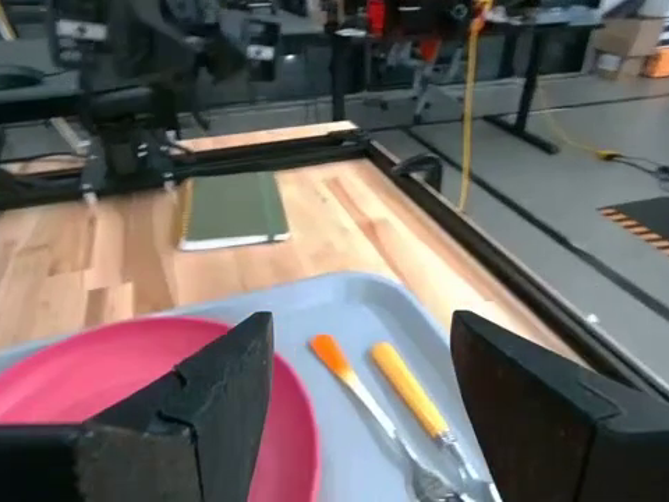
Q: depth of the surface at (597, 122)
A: Roughly 133.4 in from the viewpoint.
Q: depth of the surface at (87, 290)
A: Roughly 17.8 in from the viewpoint.
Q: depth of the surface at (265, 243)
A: Roughly 20.7 in from the viewpoint.
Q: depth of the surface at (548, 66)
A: Roughly 163.0 in from the viewpoint.
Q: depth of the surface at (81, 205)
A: Roughly 23.3 in from the viewpoint.
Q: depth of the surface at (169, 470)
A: Roughly 2.0 in from the viewpoint.
